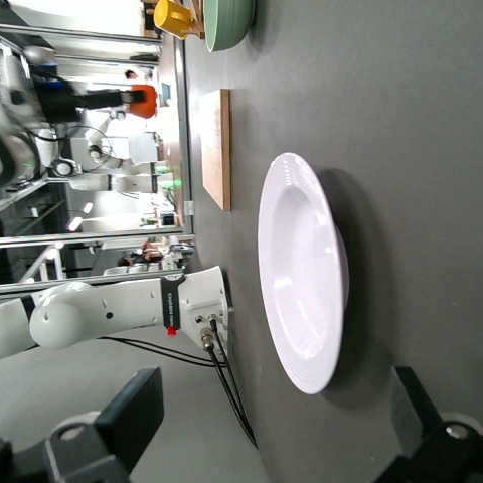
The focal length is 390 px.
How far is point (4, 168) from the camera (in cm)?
47.8
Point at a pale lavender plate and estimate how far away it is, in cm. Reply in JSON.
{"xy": [302, 272], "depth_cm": 40.2}
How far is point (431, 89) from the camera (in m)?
0.22
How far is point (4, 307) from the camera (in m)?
0.77
